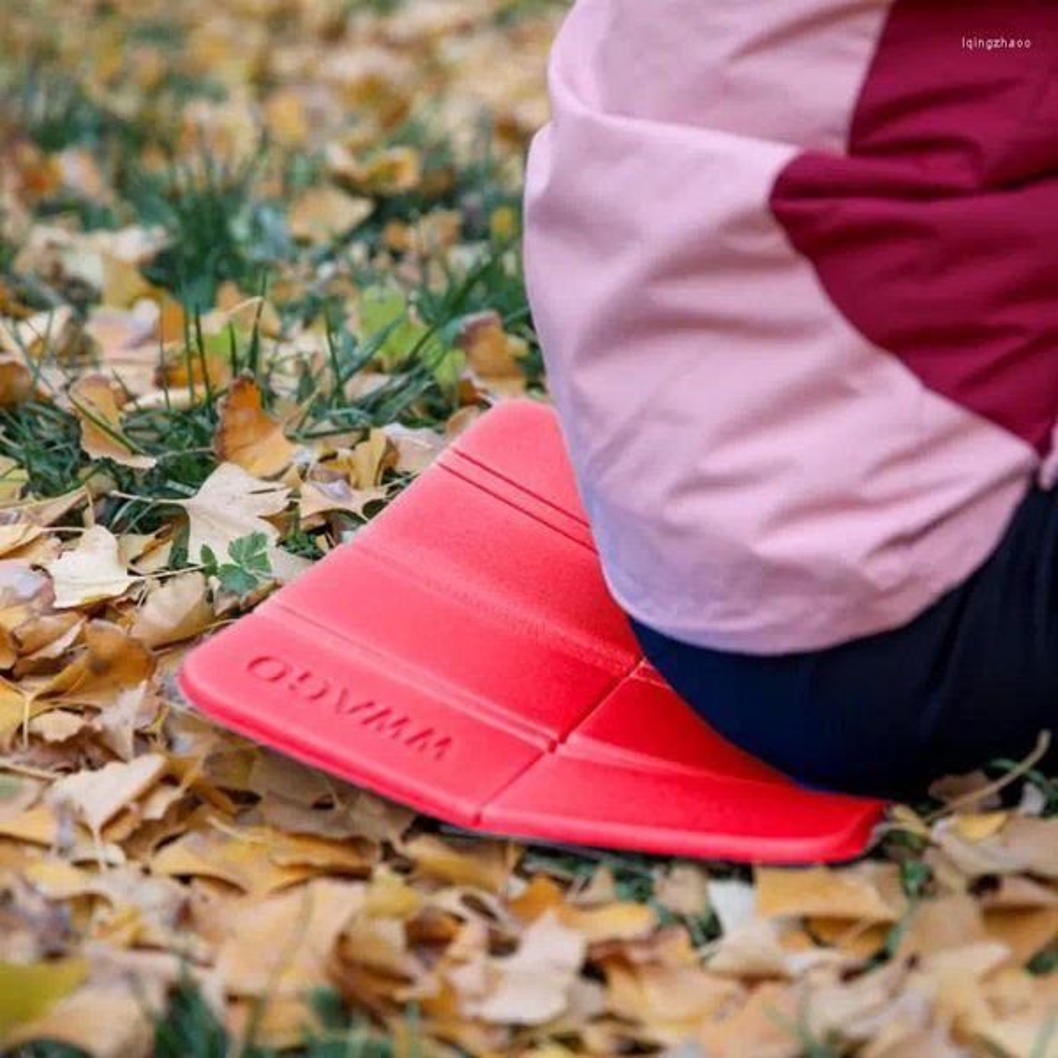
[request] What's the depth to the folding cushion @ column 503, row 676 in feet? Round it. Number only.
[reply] 5
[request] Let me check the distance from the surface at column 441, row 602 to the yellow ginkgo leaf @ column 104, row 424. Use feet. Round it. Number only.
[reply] 1
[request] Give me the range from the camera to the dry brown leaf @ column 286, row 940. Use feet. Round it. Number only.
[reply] 4
